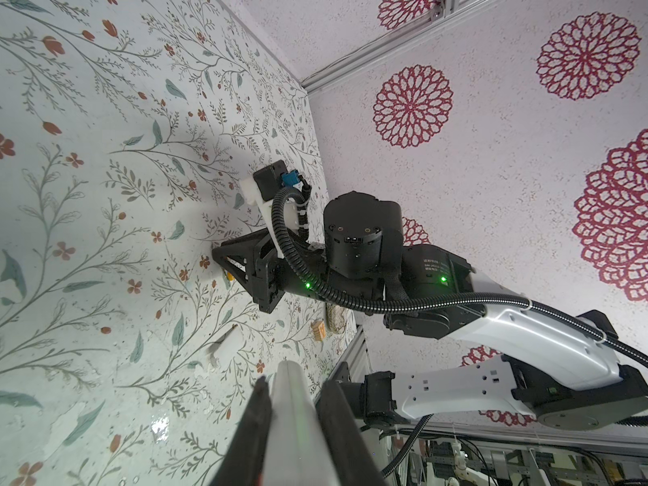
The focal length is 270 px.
> What is the direct line distance between the spot at [11, 255] and the remote control seen at [294, 420] in cm? Roughly is fine. Say it as you would aloud.
Twenty-three centimetres
> is the remote control seen at [294, 420] nearer to camera compared to the spot at [475, 241]
True or false?
True
> Is the spot at [381, 56] less than 40 centimetres out from the lens? True or false?
False
> Give me the range from the camera to the spot at [409, 314]. I need it in cm. Roughly is fine. Say it as you would aloud.
Twenty-six centimetres
> How far is the spot at [5, 47] located from the spot at [381, 56] in cm? Roughly is fine. Say it as you would aloud.
Eighty-one centimetres
> Please estimate how far the spot at [141, 103] lies from the spot at [475, 241]. I need it in cm. Roughly is fine. Say it as you would aloud.
Seventy-eight centimetres
